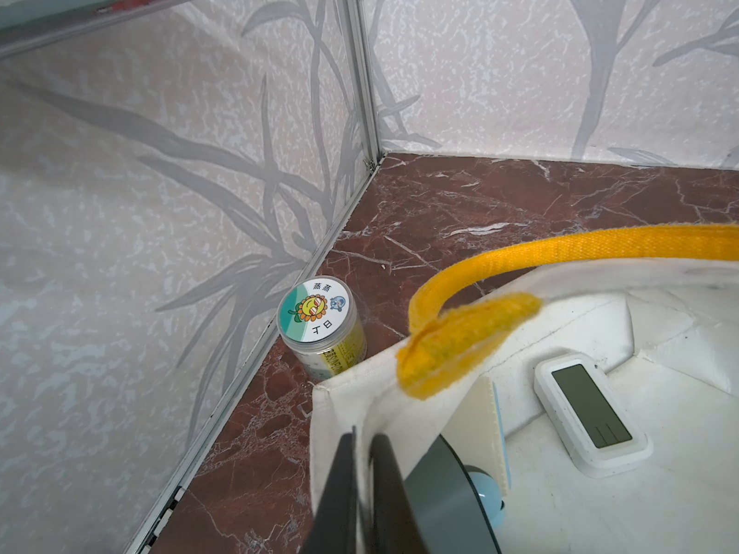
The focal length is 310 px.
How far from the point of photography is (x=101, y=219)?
0.879ft

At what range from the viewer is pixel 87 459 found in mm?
289

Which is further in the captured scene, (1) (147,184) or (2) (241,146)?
(2) (241,146)

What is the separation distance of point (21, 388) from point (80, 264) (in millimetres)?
97

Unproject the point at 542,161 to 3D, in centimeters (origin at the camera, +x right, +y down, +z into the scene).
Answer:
(30.2, -18.9, 54.4)

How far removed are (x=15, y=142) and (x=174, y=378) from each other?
9.65 inches

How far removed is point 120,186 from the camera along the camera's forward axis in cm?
27.6

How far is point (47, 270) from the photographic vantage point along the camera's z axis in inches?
9.51

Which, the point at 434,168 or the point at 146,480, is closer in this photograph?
the point at 146,480

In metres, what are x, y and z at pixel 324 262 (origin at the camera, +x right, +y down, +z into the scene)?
(-0.071, -0.021, 0.483)

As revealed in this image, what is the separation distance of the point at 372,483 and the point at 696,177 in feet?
2.109

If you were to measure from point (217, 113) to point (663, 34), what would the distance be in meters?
0.587

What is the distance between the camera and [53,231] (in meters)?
0.240

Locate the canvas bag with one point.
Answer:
(357,398)

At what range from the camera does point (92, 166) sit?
256 millimetres

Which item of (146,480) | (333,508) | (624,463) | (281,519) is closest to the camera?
(333,508)

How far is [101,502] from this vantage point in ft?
1.003

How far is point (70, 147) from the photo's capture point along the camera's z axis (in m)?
0.241
